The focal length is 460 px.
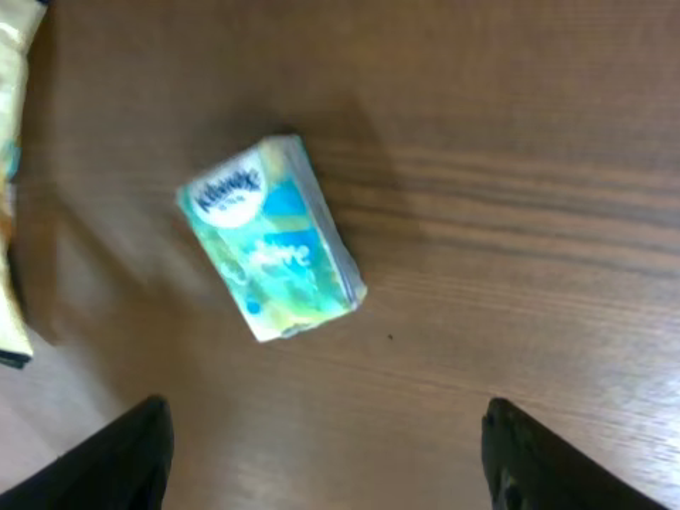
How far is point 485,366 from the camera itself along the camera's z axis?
0.668ft

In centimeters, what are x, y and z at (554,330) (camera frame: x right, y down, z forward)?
(8.7, 3.1, 18.9)

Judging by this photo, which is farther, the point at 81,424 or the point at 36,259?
the point at 81,424

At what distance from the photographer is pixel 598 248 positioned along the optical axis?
0.568 ft

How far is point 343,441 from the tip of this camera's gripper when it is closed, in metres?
0.16

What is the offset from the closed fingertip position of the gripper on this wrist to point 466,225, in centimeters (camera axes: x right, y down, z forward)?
(5.4, -4.6, 9.0)

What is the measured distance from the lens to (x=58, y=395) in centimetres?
31.0

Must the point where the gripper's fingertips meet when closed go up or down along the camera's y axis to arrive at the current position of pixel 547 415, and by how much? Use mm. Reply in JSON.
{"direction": "down", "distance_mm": 36}

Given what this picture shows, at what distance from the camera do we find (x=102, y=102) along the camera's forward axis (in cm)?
21.7

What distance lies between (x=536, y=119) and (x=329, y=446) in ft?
0.62

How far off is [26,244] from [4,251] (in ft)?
0.04

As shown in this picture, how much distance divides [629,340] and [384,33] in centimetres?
15.0

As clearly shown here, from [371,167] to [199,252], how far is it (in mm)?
100

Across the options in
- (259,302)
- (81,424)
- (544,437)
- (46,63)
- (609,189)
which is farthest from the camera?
(81,424)

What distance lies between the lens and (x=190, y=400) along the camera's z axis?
0.27 m

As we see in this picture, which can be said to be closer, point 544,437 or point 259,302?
point 544,437

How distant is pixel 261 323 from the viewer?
19.4 centimetres

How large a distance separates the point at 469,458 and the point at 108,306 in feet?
0.70

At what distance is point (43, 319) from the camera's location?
0.941ft

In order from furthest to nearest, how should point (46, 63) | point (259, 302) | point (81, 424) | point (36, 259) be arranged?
1. point (81, 424)
2. point (36, 259)
3. point (46, 63)
4. point (259, 302)

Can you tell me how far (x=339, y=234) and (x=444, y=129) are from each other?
0.202 ft

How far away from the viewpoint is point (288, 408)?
24.8 centimetres

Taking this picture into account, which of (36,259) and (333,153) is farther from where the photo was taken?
(36,259)

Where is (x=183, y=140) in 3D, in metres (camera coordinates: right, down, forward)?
(-0.073, -0.053, 0.211)

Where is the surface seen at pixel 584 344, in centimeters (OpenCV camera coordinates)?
(9.8, 3.6, 18.7)

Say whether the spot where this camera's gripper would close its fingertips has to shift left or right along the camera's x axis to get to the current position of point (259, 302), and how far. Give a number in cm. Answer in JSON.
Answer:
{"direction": "left", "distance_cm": 3.0}

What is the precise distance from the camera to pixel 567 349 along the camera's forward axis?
7.47 inches
